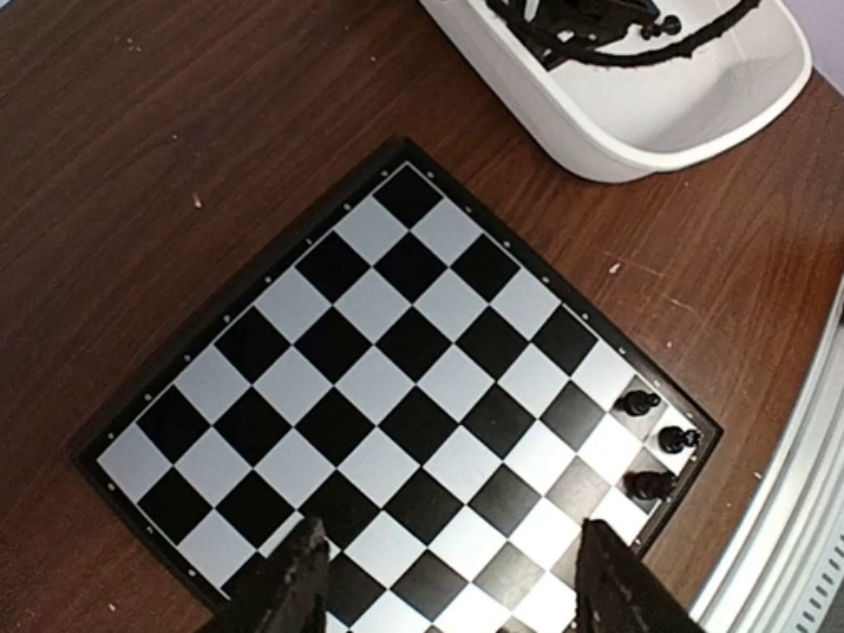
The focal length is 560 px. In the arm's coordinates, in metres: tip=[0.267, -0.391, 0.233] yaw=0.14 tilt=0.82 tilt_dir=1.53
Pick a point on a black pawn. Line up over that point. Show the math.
Black pawn: pixel (674, 439)
Where the gripper would land: (381, 496)
Offset right in the image ≈ 0.172 m
Offset up in the image ≈ 0.027 m
Image right, in the arm's axes = (cos(yaw), sin(yaw)) = (cos(0.14), sin(0.14)) = (0.990, 0.140)
Image up, in the arm's axes = (-sin(yaw), cos(yaw)) = (-0.140, 0.990)
Move = offset right · image right + offset up · image up = 0.172 · (0.990, 0.140) + 0.027 · (-0.140, 0.990) = (0.166, 0.051) m
Goal = tip + move = (0.267, -0.391) + (0.166, 0.051) = (0.433, -0.340) m
Distance to move = √(0.166² + 0.051²) = 0.174 m
Lined up before the move (within 0.02 m)? 0.174 ≥ 0.02, so no
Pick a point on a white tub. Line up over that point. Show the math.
White tub: pixel (603, 138)
Where the gripper would land: (381, 496)
Offset right in the image ≈ 0.108 m
Offset up in the image ≈ 0.187 m
Image right, in the arm's axes = (cos(yaw), sin(yaw)) = (cos(0.14), sin(0.14)) = (0.990, 0.140)
Image up, in the arm's axes = (-sin(yaw), cos(yaw)) = (-0.140, 0.990)
Move = offset right · image right + offset up · image up = 0.108 · (0.990, 0.140) + 0.187 · (-0.140, 0.990) = (0.081, 0.200) m
Goal = tip + move = (0.267, -0.391) + (0.081, 0.200) = (0.348, -0.191) m
Distance to move = √(0.081² + 0.200²) = 0.216 m
Lined up before the move (within 0.02 m)? 0.216 ≥ 0.02, so no
